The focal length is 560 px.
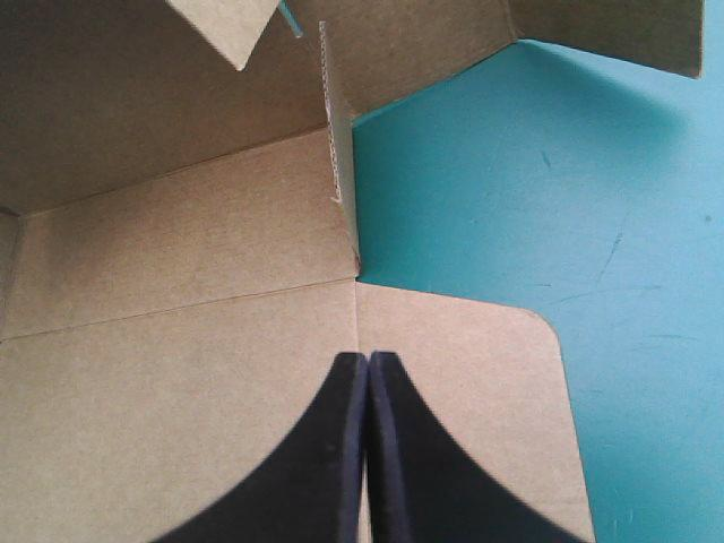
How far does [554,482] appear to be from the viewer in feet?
0.785

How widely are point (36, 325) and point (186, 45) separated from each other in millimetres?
235

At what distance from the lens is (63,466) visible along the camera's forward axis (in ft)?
1.134

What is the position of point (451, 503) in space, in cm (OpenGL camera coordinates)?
(1.1, -3.1, -6.7)

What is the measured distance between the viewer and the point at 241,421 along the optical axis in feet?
1.008

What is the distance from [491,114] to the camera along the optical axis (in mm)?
303

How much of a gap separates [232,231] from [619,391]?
0.762 feet

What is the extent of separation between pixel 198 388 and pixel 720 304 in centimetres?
26.6

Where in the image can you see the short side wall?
(338, 192)

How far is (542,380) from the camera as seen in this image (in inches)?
9.82

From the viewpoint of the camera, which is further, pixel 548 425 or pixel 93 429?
pixel 93 429

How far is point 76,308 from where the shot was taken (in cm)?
38.5

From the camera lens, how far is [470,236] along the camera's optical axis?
28.6cm

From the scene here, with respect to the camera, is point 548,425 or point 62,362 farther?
point 62,362

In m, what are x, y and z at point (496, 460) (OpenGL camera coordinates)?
(0.060, -0.096, -0.251)

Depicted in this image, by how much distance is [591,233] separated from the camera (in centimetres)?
26.4

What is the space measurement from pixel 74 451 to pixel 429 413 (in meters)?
0.330
